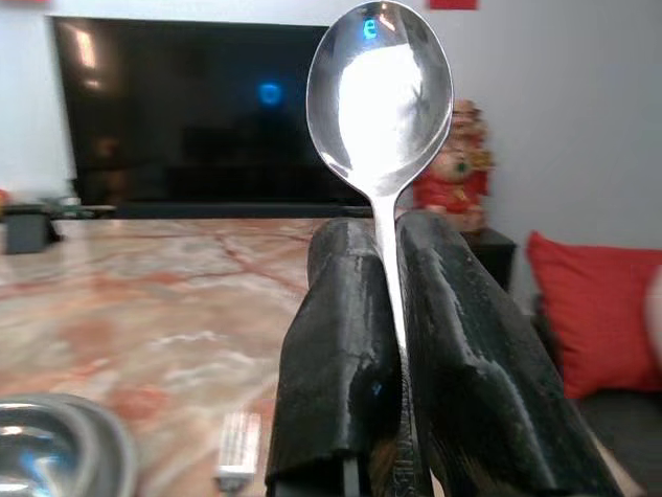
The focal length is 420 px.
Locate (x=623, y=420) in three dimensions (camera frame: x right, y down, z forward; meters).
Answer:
(0.575, 0.337, 0.825)

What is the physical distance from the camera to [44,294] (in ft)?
1.778

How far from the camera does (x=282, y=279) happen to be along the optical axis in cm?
59.4

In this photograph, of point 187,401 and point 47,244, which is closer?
point 187,401

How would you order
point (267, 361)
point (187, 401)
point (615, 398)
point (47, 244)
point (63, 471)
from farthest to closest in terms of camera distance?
1. point (615, 398)
2. point (47, 244)
3. point (267, 361)
4. point (187, 401)
5. point (63, 471)

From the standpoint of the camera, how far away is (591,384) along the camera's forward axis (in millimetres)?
845

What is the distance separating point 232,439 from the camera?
29.5 centimetres

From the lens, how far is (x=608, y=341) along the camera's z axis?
2.743 feet

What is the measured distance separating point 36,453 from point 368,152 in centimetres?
26.8

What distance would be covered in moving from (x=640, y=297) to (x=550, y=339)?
7.55 inches

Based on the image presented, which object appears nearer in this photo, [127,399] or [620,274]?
[127,399]

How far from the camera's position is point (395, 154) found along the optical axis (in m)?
0.116

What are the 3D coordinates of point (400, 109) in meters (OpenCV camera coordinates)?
(0.019, -0.039, 0.116)

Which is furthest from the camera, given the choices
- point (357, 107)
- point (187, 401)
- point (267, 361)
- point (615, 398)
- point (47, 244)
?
point (615, 398)

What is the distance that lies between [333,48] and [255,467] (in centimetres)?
25.8

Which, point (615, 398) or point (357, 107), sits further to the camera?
point (615, 398)

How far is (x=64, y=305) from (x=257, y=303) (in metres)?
0.240

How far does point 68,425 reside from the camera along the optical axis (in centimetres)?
24.9

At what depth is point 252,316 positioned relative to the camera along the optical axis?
0.485 m

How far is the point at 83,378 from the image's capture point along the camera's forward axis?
37.0 centimetres

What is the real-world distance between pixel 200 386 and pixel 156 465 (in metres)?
0.086

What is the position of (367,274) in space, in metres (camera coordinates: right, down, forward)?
(0.006, 0.004, 0.071)

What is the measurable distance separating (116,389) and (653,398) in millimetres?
995
